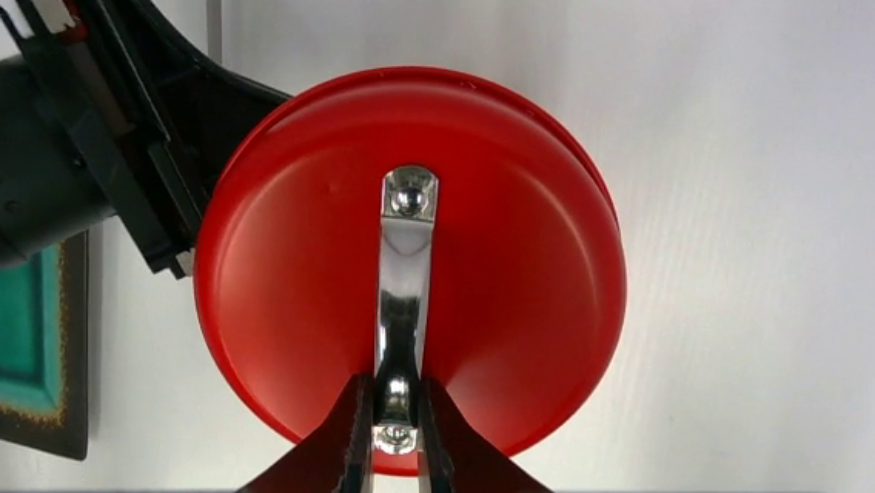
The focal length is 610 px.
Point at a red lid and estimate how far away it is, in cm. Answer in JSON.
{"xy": [529, 287], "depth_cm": 13.7}
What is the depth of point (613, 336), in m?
0.144
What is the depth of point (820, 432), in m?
0.363
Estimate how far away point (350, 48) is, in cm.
33.0
